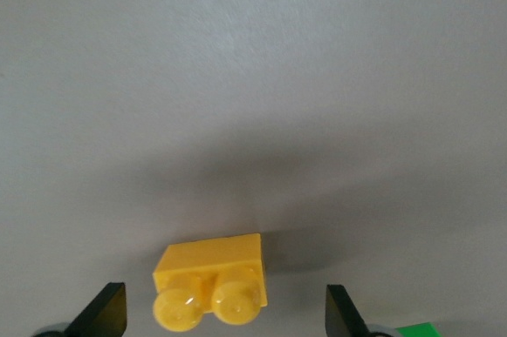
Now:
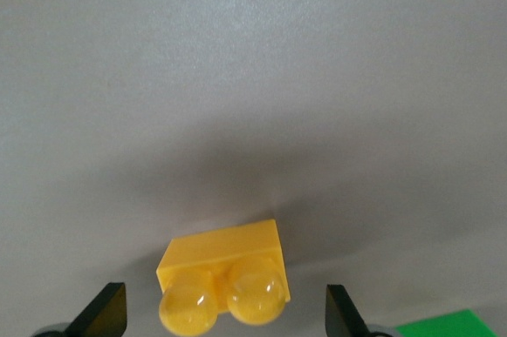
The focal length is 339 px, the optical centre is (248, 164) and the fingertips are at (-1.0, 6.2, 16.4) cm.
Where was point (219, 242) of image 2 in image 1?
[209, 251]
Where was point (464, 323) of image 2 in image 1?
[429, 334]
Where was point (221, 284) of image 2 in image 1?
[207, 288]
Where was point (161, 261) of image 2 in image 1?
[158, 266]
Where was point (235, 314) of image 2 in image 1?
[217, 315]
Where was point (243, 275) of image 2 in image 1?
[227, 282]
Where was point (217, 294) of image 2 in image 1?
[204, 297]
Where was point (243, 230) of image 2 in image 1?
[231, 241]
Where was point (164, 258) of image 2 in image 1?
[160, 263]
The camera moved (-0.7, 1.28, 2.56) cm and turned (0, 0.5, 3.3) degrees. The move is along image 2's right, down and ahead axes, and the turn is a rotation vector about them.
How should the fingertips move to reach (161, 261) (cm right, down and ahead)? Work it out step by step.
Match in image 1: (158, 266)
Lens distortion: small
Without the rotation = (158, 266) rotated by (0, -0.5, -3.3) degrees = (161, 271)
Shift in y = 271 − 261 = 10 px
Pixels from centre = 271 − 164 = 107 px
Depth = (focal length × move down − pixels from centre × move ahead) ÷ shift = (339 × 1.28 − 107 × 2.56) ÷ 10 = (433.92 − 273.92) ÷ 10 = 160 ÷ 10 = 16.0 cm
Right of the camera = (x − centre x) × depth ÷ focal length = (161 − 248) × 16.0 ÷ 339 = -4.1 cm
Down from the camera = (y − centre y) × depth ÷ focal length = (261 − 164) × 16.0 ÷ 339 = 4.6 cm
Offset = (right, down, depth) − fingertips = (-4.1, 4.6, 16.0) − (-1.0, 6.2, 16.4) = (-3.1, -1.6, -0.4) cm
Between the fingers? maybe
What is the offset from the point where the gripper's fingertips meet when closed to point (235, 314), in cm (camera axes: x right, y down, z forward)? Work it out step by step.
Match in image 1: (217, 315)
Lens distortion: small
Without the rotation = (217, 315) rotated by (0, -0.5, -3.3) degrees = (223, 317)
Shift in x = 223 − 235 = -12 px
Pixels from centre = 223 − 248 = -25 px
Depth = (focal length × move right − pixels from centre × move ahead) ÷ shift = (339 × (-0.7) − (-25) × 2.56) ÷ (-12) = (-237.3 − (-64)) ÷ (-12) = -173.3 ÷ (-12) = 14.4 cm
Right of the camera = (x − centre x) × depth ÷ focal length = (235 − 248) × 14.4 ÷ 339 = -0.6 cm
Down from the camera = (y − centre y) × depth ÷ focal length = (314 − 164) × 14.4 ÷ 339 = 6.4 cm
Offset = (right, down, depth) − fingertips = (-0.6, 6.4, 14.4) − (-1.0, 6.2, 16.4) = (0.4, 0.2, -2.0) cm
Between the fingers? yes
